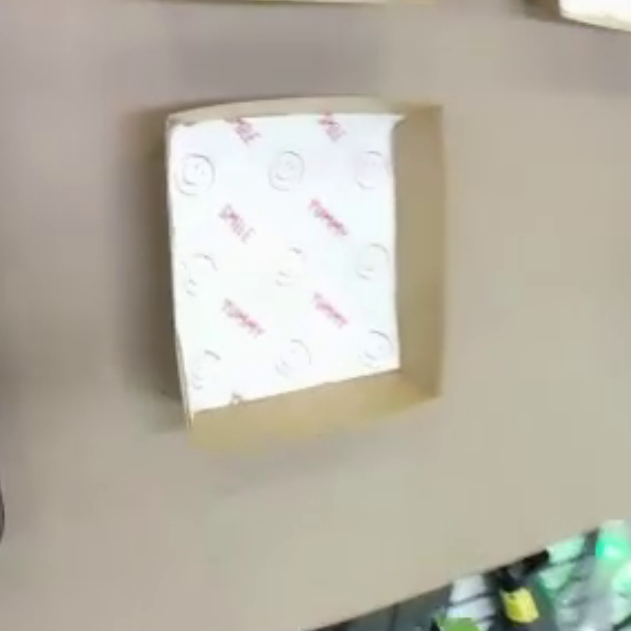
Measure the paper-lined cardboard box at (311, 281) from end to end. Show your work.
Real size ≈ 15.1 cm
Opposite edges: (301, 101), (320, 431)
Size in pixels = √((320 − 301)² + (431 − 101)²) = 331 px
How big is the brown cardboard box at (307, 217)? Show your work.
Real size ≈ 15.2 cm
Opposite edges: (304, 98), (314, 434)
Size in pixels = √((314 − 304)² + (434 − 98)²) = 336 px
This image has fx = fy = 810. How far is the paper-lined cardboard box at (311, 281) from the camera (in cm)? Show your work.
Depth = focal length × real size ÷ size in pixels = 810 × 15.1 ÷ 331 = 37.0 cm
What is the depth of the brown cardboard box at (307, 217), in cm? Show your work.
Depth = focal length × real size ÷ size in pixels = 810 × 15.2 ÷ 336 = 36.6 cm
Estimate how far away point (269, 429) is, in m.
0.369
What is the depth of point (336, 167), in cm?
35.5
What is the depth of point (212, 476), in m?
0.388
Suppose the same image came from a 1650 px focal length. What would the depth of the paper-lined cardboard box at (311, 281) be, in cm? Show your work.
Depth = focal length × real size ÷ size in pixels = 1650 × 15.1 ÷ 331 = 75.3 cm
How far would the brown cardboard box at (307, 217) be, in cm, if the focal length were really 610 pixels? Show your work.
Depth = focal length × real size ÷ size in pixels = 610 × 15.2 ÷ 336 = 27.6 cm
